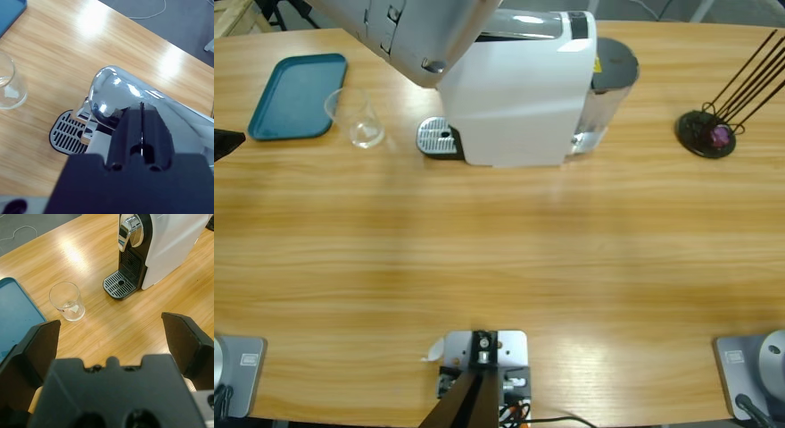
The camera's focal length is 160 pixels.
1. How much depth separates the chrome lever @ 112,96 from point 148,2?
a: 0.70 meters
b: 3.15 meters
c: 1.48 meters
d: 6.70 meters
c: 1.48 meters
2. Which is at a greater distance from the camera, point 173,13 or point 79,26?
a: point 173,13
b: point 79,26
a: point 173,13
3. Checking: how far is point 119,60 from my camera right now?
a: 0.76 meters
b: 0.41 meters
b: 0.41 meters
4. depth from camera for point 67,69
a: 0.38 meters
b: 3.73 meters
c: 1.74 meters
d: 0.81 meters
a: 0.38 meters
5. camera to point 158,57 distance pls
a: 0.25 meters
b: 0.44 meters
b: 0.44 meters
